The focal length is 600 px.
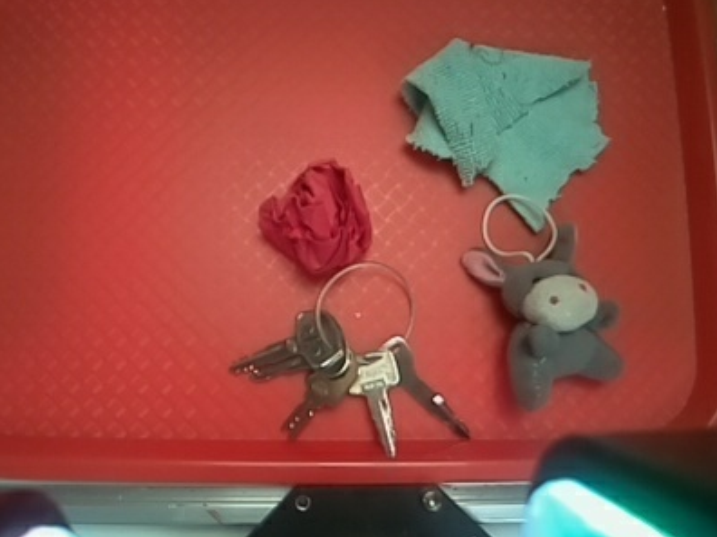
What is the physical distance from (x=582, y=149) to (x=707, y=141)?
0.07m

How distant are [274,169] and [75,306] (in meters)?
0.12

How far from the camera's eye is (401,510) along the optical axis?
0.886ft

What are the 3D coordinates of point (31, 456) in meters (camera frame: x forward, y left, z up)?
(0.261, 0.153, -0.087)

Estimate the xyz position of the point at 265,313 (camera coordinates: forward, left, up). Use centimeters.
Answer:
(29.2, 4.6, -2.2)

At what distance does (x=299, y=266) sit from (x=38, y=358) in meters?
0.14

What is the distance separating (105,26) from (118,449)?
21.7 cm

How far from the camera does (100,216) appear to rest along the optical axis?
0.29 metres

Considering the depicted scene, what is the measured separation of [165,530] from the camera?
27.4cm

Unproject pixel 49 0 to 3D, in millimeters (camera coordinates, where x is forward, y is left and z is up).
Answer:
(306, 162, 143)

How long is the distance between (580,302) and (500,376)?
5.6 centimetres

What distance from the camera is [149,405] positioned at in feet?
0.92

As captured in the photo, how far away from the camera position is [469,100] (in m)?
0.30

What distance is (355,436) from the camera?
28.6cm

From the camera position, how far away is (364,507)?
270 mm

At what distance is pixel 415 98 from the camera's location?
0.30 metres

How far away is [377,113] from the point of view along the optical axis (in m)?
0.31

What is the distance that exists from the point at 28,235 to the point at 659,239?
32.0 centimetres
